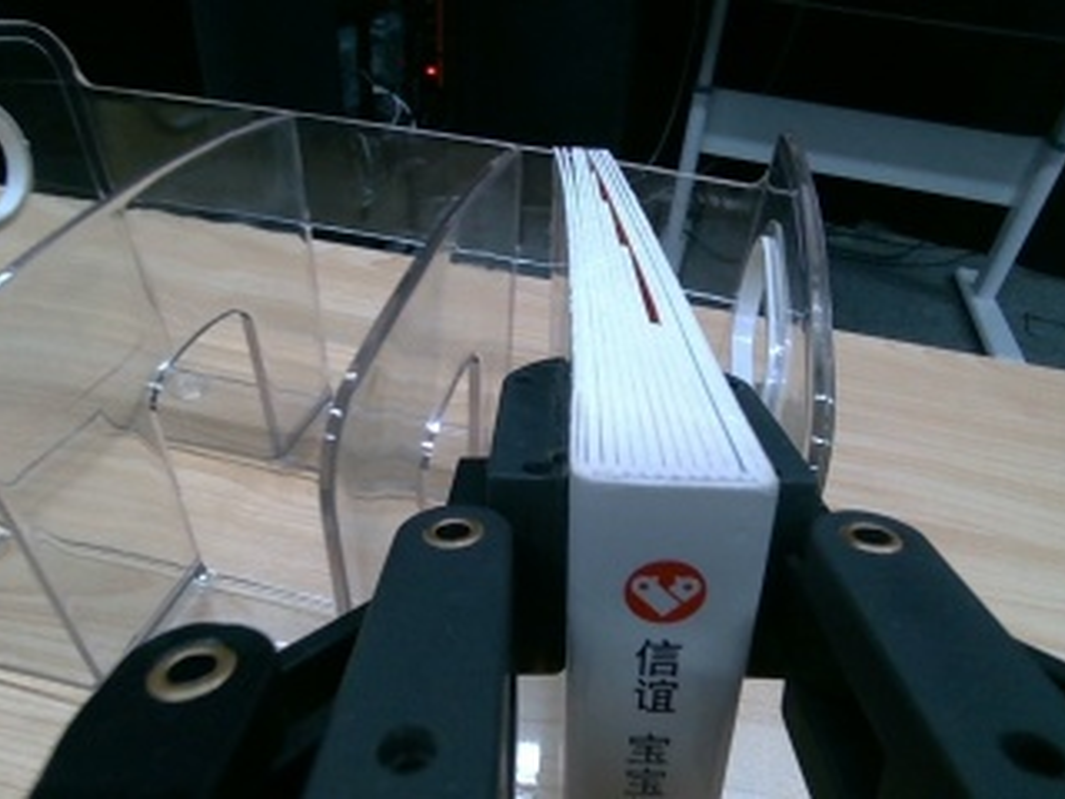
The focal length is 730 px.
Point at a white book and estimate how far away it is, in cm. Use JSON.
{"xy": [673, 484], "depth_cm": 6.8}
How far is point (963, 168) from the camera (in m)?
1.549
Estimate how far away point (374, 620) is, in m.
0.061
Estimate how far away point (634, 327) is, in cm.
9.7
